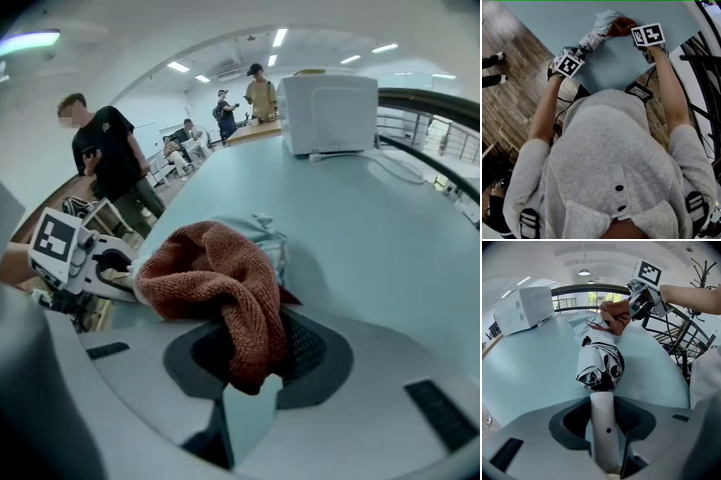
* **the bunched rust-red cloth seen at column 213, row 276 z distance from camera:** 8.9cm.
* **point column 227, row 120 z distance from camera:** 322.7cm.
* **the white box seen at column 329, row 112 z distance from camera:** 26.7cm.
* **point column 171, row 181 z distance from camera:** 382.8cm.
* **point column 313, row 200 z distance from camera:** 25.6cm.
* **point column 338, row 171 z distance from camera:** 30.2cm.
